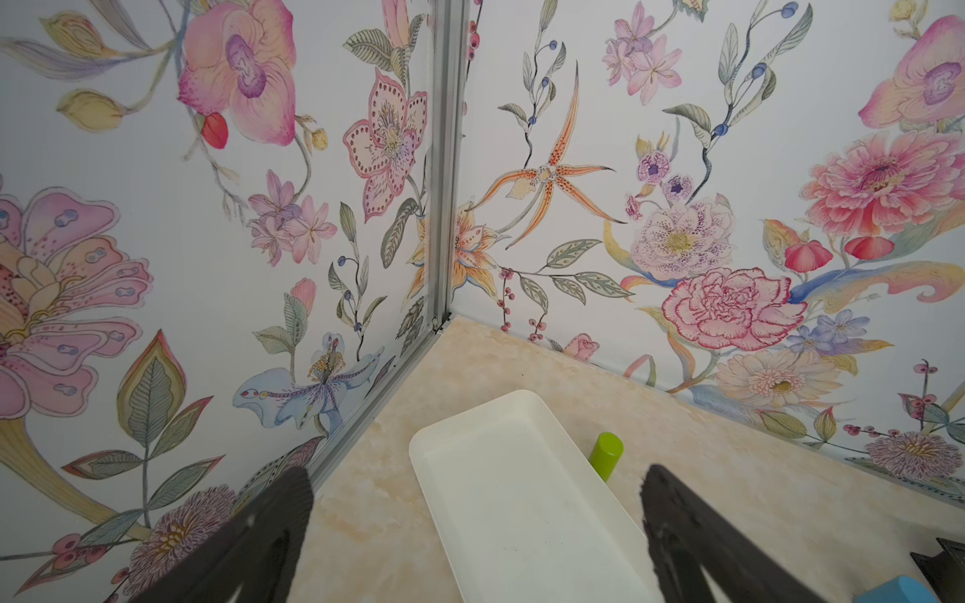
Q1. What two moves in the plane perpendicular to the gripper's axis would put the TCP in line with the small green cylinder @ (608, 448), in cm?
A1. Right by 15.2 cm / down by 24.1 cm.

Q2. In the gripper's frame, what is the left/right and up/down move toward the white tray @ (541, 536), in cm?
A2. Right by 6.8 cm / down by 29.6 cm.

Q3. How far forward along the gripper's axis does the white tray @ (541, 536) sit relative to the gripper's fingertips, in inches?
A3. 6.0 in.

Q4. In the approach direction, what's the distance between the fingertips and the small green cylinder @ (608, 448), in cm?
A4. 21.3 cm.

